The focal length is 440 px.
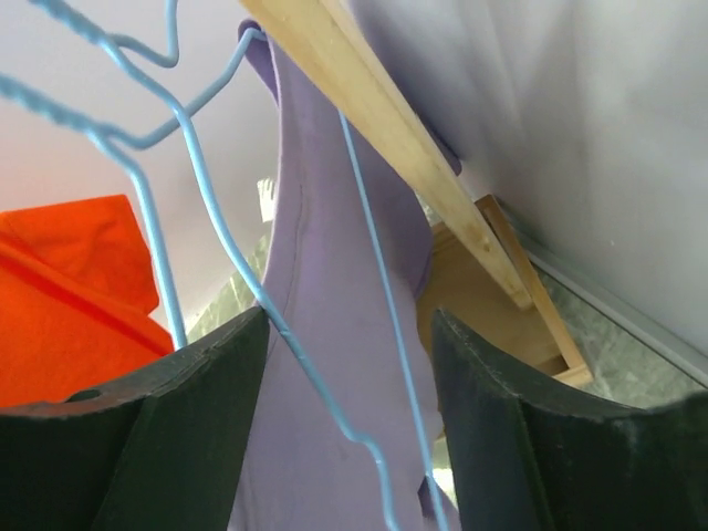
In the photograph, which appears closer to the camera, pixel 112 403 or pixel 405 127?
pixel 112 403

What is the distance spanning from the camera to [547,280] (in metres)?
0.52

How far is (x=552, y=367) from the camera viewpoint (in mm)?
485

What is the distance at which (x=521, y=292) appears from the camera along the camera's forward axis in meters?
0.43

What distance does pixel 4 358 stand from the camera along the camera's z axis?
1.224ft

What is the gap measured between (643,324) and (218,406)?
1.642 ft

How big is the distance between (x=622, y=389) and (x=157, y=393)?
1.650 ft

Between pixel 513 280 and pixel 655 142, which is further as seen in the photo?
pixel 513 280

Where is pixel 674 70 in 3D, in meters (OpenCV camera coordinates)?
(0.120, -0.075, 0.166)

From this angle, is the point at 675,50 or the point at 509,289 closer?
the point at 675,50

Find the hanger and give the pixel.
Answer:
[235, 249]

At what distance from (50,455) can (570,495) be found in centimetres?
6.3

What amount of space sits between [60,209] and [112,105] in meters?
0.15

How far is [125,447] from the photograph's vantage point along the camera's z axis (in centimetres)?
6.1

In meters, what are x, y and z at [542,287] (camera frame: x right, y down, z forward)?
(0.195, 0.026, 0.471)

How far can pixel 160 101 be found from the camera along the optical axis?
1.753ft

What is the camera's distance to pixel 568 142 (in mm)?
278

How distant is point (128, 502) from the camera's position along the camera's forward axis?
0.07 metres
